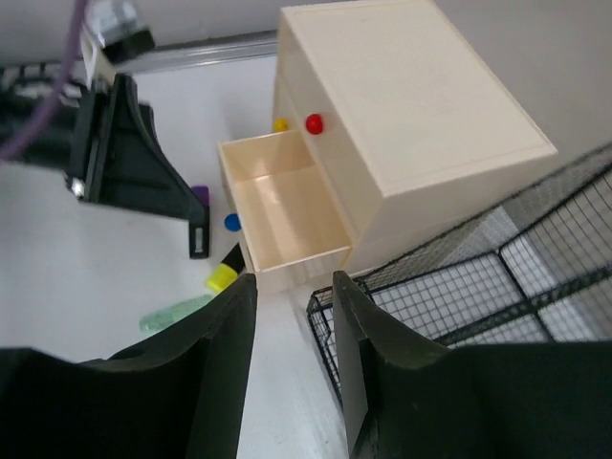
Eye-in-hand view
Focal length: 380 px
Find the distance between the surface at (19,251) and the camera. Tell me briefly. Depth: 0.455m.
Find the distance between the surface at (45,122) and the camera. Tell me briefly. Depth: 0.260m.
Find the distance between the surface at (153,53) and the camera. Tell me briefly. Depth: 0.672m.
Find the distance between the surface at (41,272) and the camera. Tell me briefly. Depth: 0.446m.
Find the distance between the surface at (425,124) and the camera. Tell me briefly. Depth: 0.309m.
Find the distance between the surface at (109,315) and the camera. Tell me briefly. Depth: 0.433m.
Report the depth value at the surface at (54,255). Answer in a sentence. It's roughly 0.457m from the lens.
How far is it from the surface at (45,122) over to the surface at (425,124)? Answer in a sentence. The distance is about 0.283m.
